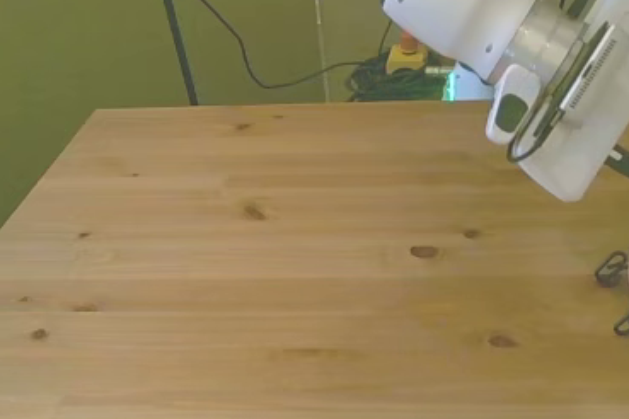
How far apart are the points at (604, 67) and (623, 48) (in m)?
0.022
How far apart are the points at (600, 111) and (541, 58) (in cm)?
7.4
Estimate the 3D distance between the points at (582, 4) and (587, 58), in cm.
5.3
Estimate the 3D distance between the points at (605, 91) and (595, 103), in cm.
1.3
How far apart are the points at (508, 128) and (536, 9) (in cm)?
10.3
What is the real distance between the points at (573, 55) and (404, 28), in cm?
14.8
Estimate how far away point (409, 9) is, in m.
0.580
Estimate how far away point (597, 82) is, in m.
0.586
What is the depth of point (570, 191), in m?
0.591
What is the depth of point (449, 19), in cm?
57.1
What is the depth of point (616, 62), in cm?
58.1
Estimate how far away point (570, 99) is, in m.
0.590
